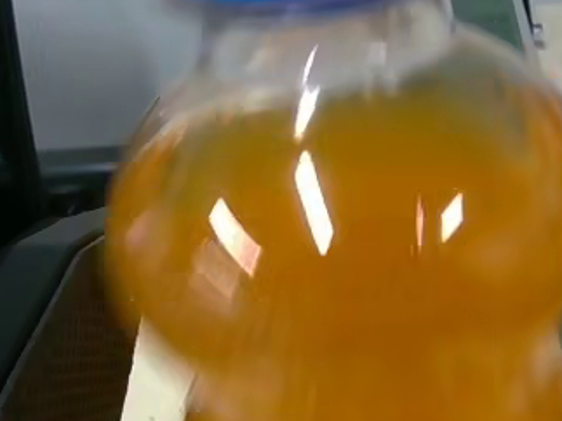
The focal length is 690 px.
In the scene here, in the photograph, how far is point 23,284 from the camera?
0.073 meters

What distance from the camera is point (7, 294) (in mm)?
72

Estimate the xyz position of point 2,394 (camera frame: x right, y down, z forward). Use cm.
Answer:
(-2.4, 1.6, 6.1)

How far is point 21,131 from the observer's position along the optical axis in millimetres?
743

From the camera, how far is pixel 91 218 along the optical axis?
3.45 inches

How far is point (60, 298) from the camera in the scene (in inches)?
2.82

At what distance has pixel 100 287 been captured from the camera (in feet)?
0.267

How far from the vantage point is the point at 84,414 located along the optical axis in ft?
0.248

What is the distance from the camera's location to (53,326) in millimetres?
69

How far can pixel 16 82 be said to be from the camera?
732 millimetres
